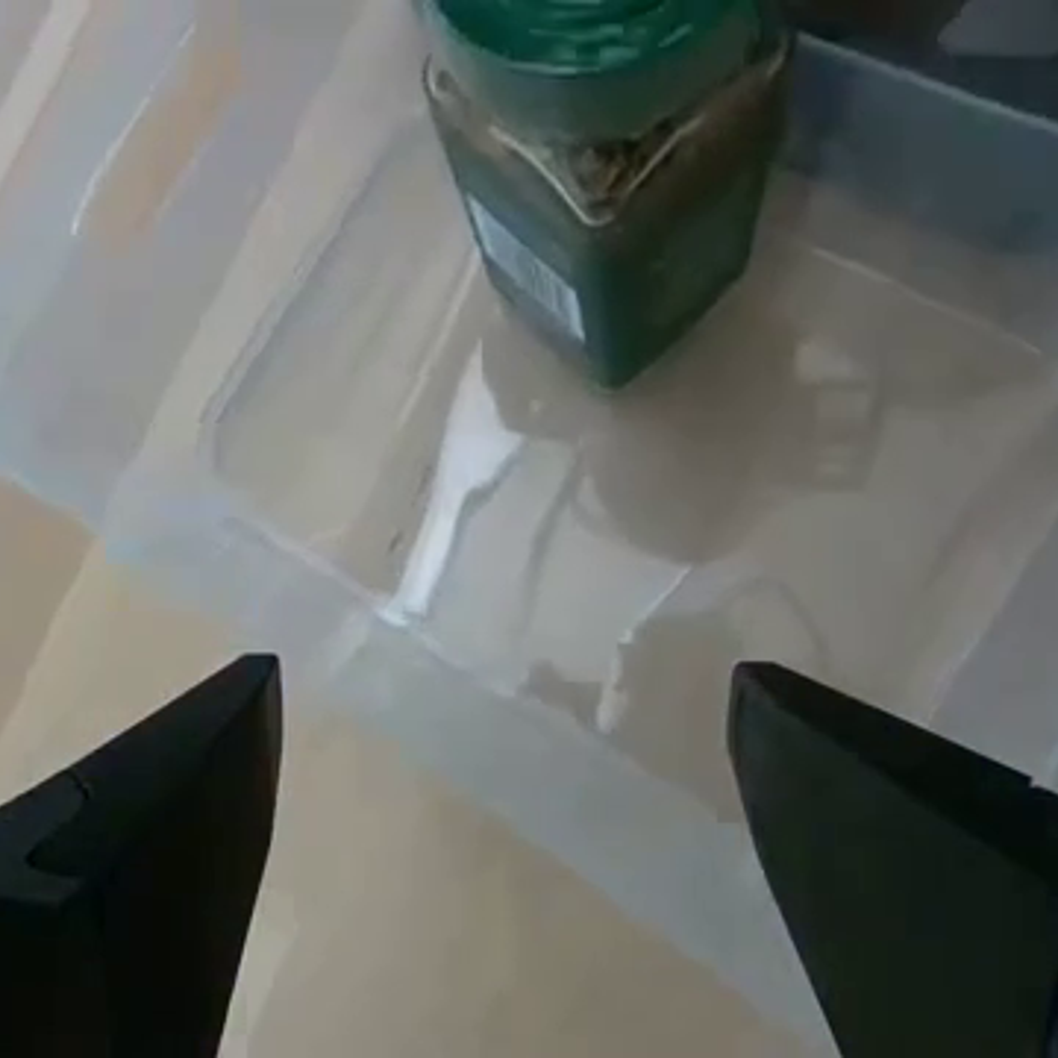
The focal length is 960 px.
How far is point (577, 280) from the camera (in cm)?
16.4
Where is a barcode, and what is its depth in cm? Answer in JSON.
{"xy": [542, 283], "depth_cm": 17.6}
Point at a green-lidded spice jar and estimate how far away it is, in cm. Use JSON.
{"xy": [606, 101], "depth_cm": 12.2}
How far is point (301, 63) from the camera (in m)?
0.258
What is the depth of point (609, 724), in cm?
20.9
